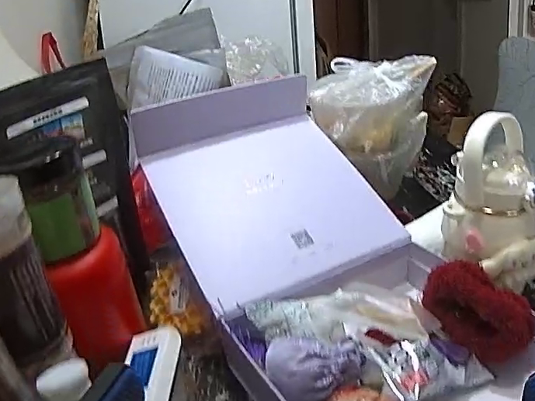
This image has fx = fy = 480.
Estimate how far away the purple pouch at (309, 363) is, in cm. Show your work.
Actual span: about 6.1 cm
Opposite edges: (276, 389), (339, 341)
Span in the image = sqrt((339 - 276)^2 + (389 - 341)^2) = 79 px
Depth = focal length * actual span / span in the image = 480 * 6.1 / 79 = 37.1 cm
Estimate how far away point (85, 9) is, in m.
1.038
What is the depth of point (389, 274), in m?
0.502
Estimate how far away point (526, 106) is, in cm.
100.0
